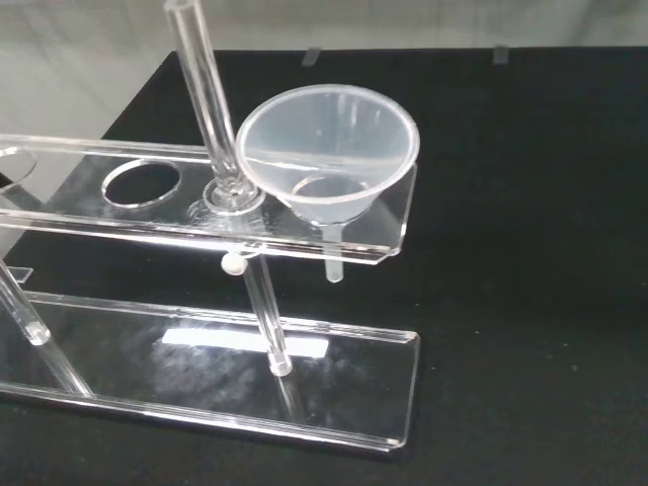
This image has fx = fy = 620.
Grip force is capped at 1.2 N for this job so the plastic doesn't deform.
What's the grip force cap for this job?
The grip force cap is 1.2 N.

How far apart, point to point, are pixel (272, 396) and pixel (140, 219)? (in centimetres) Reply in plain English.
Around 18.4 centimetres, point to point.

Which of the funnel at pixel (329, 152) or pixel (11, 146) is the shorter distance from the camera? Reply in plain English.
The funnel at pixel (329, 152) is closer.

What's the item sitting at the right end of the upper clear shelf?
a plastic funnel

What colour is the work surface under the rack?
The work surface is black.

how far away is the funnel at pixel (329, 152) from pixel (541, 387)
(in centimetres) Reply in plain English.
Around 23.4 centimetres.

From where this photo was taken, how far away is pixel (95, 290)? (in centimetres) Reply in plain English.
I'd say 55.8 centimetres.

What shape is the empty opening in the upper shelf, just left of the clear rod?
round

